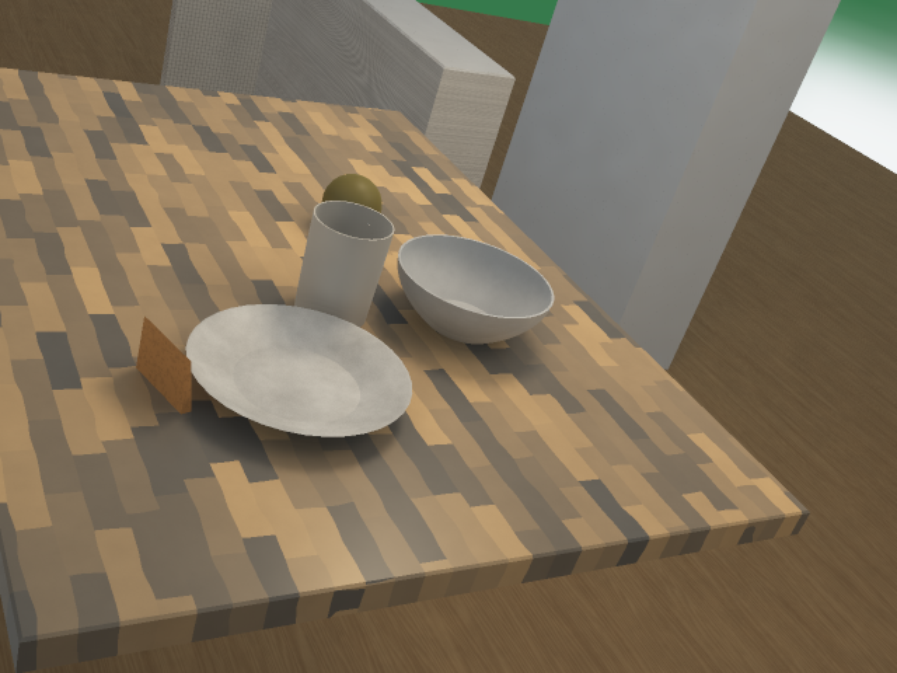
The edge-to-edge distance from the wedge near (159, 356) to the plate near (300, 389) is 0.010 m.
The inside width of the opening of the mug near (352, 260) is 0.073 m.
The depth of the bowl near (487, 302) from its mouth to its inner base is 0.055 m.
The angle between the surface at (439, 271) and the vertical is 40 degrees.
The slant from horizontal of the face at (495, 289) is 48 degrees.
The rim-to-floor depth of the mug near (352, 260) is 0.096 m.
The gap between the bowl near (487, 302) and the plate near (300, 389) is 0.066 m.
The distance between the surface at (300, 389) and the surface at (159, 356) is 0.122 m.
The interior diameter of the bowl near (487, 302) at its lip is 0.157 m.
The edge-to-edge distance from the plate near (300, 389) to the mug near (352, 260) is 0.010 m.
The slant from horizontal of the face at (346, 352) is 25 degrees.
